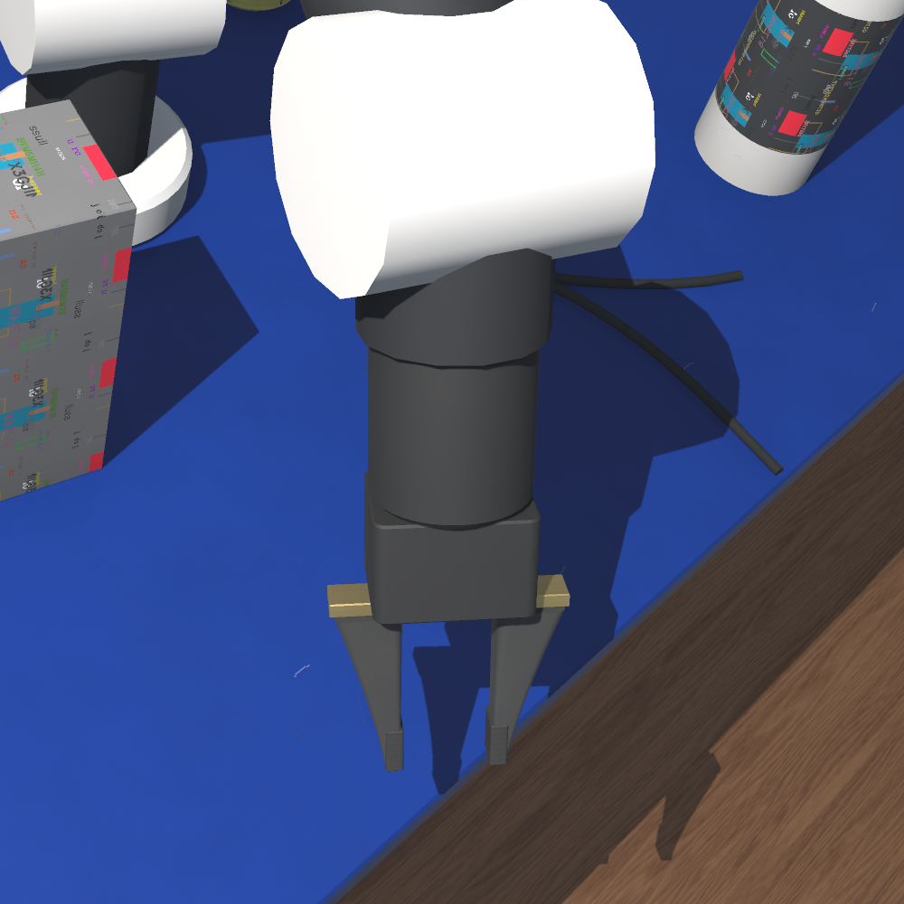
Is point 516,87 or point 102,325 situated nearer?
point 516,87

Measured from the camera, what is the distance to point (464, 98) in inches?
19.98

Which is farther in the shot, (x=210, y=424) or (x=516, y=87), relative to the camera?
(x=210, y=424)

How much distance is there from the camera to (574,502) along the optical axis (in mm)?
911

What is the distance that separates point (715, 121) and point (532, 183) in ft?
2.013

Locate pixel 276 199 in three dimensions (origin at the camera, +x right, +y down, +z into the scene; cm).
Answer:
(-11.0, -15.8, 99.2)

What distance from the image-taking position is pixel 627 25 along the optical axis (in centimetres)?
119.0

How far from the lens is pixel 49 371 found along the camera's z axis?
0.750 m

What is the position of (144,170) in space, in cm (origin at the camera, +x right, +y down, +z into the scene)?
(-18.0, -16.5, 93.0)

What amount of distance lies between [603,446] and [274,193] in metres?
0.262

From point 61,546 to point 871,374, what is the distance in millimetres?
532

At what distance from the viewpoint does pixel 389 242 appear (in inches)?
20.02

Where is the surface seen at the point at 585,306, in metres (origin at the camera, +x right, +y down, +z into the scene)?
(0.084, -0.091, 1.000)

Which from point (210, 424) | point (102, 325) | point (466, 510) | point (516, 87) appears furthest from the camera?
point (210, 424)

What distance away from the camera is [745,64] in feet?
3.473

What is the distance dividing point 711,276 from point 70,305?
47.4 centimetres

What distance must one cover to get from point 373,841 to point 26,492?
254mm

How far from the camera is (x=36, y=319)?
2.341 feet

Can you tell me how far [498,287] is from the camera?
546 mm

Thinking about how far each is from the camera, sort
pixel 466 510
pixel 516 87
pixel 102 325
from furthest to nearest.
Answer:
pixel 102 325, pixel 466 510, pixel 516 87

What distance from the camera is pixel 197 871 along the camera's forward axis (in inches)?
28.71

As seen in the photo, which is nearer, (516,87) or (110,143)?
(516,87)

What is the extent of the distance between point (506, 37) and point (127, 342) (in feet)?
1.413
